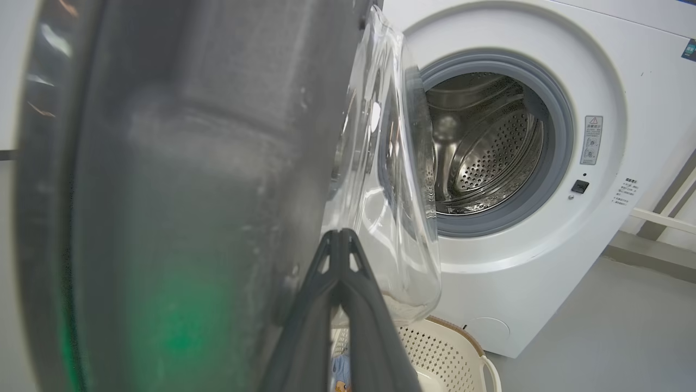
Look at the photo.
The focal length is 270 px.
Between the surface at (449, 135) and the surface at (570, 253), the greater distance from the camera belongs to the surface at (449, 135).
Seen from the camera, the surface at (521, 200) lies at a depth of 47.5cm.
In camera coordinates, the surface at (468, 184) has a depth of 75.6cm.
Looking through the camera, the surface at (619, 48) is about 34.0cm away.
From where the picture was taken, the surface at (513, 154) is about 70.6cm away.
